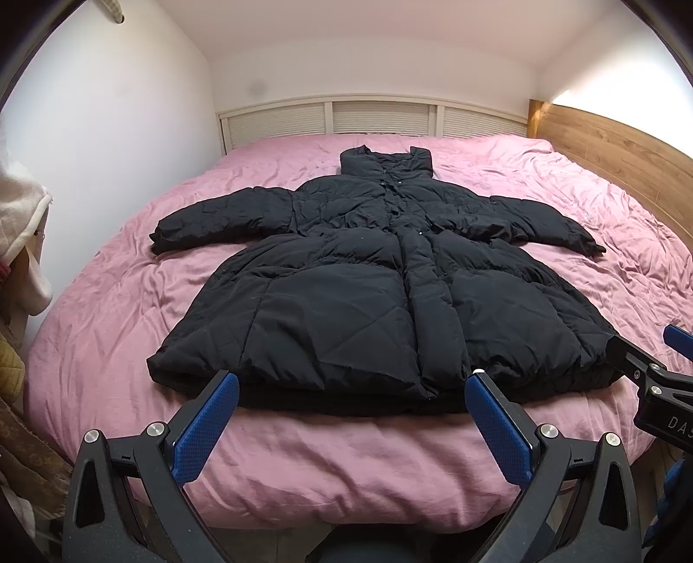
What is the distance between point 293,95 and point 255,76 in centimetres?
31.6

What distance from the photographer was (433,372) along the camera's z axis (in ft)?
0.677

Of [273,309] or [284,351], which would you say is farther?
[273,309]

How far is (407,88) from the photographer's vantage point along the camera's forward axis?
130.8 centimetres

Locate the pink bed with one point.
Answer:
[108,329]

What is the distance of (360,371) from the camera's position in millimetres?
209

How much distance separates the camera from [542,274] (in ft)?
1.182

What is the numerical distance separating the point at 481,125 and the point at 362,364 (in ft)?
6.365

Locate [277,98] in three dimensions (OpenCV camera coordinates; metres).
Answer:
(-0.487, -1.283, 1.355)

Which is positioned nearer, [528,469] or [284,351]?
[528,469]

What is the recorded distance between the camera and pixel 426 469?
0.614ft

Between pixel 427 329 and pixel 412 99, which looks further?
pixel 412 99

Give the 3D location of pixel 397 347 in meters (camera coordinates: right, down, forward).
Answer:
(0.040, 0.045, 0.225)

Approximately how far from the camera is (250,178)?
2.689 ft

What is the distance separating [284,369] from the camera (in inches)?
8.46

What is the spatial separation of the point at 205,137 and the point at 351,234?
1636mm

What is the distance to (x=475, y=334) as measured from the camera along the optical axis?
0.234 metres

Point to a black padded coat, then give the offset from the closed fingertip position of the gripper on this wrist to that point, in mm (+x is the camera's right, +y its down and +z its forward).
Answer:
[346,294], offset (-5, -35, 138)

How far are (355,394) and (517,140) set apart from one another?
157.9 centimetres
